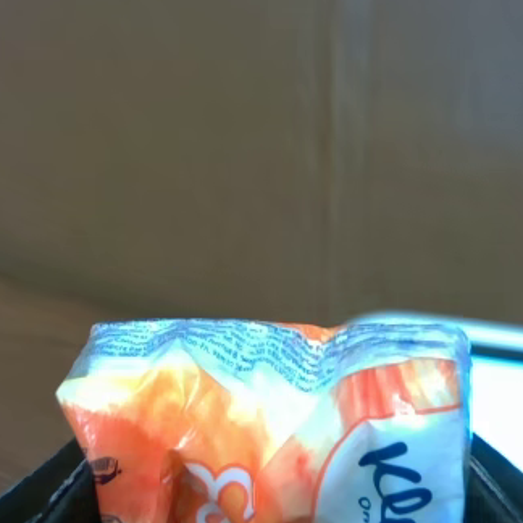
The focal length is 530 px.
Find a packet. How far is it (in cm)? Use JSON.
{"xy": [267, 430], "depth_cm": 6.8}
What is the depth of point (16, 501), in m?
0.06
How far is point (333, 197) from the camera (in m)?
0.24
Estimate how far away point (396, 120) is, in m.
0.21
